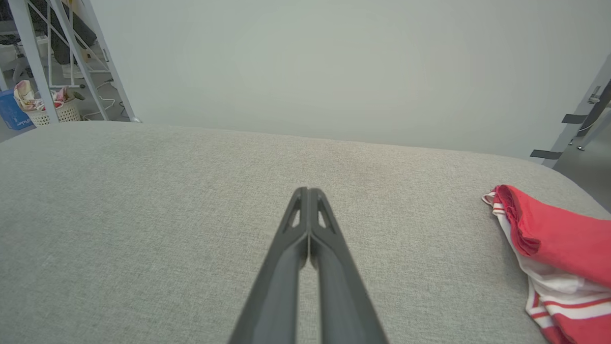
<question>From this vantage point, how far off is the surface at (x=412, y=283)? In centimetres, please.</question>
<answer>22.4 centimetres</answer>
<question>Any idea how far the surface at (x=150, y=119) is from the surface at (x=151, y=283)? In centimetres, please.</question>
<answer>73.9 centimetres</answer>
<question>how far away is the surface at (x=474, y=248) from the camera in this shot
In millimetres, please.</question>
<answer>257 millimetres</answer>
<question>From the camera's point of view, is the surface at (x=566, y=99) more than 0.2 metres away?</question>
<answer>yes</answer>
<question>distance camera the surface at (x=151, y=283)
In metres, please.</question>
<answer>0.219 metres</answer>
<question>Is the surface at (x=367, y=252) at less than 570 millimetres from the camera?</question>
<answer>yes</answer>
